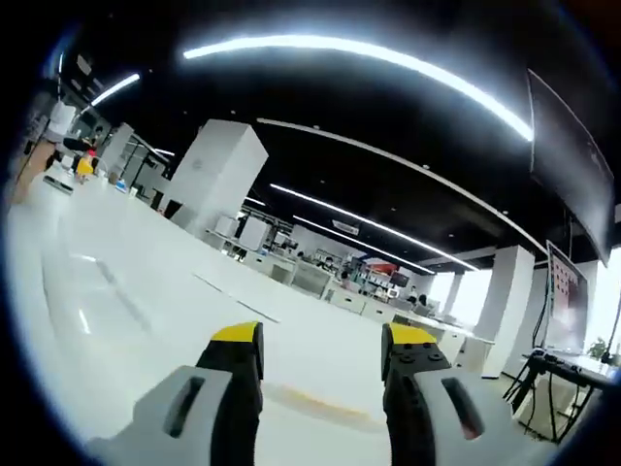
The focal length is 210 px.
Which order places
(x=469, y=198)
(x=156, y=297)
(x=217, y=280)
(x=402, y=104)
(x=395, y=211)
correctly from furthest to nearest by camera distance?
(x=395, y=211)
(x=469, y=198)
(x=402, y=104)
(x=217, y=280)
(x=156, y=297)

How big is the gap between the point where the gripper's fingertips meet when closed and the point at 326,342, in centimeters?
37.0

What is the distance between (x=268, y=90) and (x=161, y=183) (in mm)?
2477

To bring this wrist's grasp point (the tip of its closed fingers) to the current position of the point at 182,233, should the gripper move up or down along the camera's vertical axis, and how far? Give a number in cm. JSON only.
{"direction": "up", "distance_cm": 7.1}

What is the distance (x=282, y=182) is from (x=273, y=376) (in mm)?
4873

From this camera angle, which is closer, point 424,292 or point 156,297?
point 156,297

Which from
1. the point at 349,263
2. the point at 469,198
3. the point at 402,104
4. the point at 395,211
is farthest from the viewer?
the point at 349,263

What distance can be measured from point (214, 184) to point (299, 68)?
1979 millimetres

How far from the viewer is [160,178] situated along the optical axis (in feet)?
9.285

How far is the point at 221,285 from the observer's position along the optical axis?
0.515 meters

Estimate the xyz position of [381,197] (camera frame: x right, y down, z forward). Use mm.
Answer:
(1143, -737, 3757)

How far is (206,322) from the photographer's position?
10.72 inches

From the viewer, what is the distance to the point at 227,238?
2.576 m

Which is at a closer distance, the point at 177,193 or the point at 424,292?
the point at 177,193

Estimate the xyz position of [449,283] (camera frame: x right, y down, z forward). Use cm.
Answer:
(335.4, 125.7, 453.1)

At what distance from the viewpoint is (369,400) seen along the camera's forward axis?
0.224 meters

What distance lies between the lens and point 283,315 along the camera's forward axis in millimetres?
528

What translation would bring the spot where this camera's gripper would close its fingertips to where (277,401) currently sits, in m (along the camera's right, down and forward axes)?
(-0.060, 0.128, 0.041)

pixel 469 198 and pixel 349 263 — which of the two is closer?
pixel 469 198

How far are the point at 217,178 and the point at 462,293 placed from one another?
6.097 metres

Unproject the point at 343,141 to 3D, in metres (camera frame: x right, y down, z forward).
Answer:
(0.299, -1.351, 2.691)

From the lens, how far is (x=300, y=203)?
15.704ft

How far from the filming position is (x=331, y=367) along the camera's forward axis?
1.023 feet

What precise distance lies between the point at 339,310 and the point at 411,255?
4.263 metres

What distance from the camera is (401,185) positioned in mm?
3187

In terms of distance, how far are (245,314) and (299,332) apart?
13.2cm

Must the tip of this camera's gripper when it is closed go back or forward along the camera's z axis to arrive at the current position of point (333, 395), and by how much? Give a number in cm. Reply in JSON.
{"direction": "forward", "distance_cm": 9.1}
